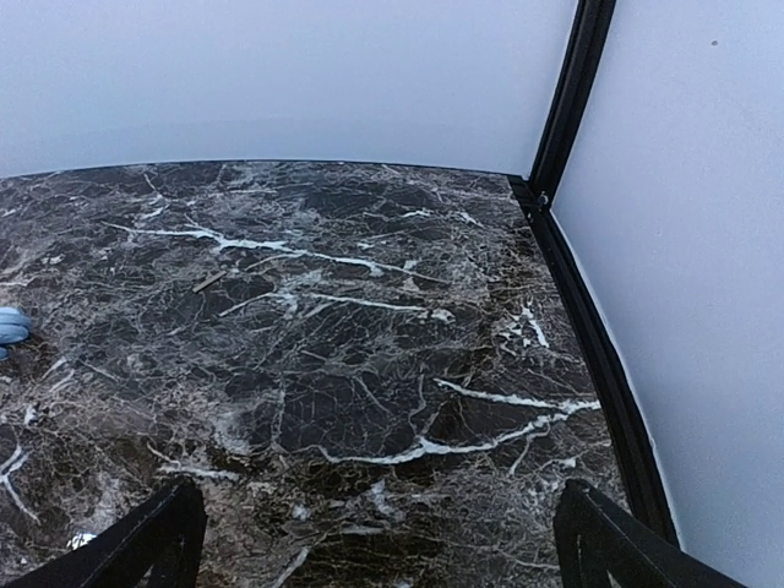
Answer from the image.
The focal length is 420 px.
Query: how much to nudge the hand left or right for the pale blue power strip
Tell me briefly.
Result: That's 267 mm left.
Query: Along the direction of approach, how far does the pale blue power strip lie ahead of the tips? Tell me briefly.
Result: About 130 mm, forward only.
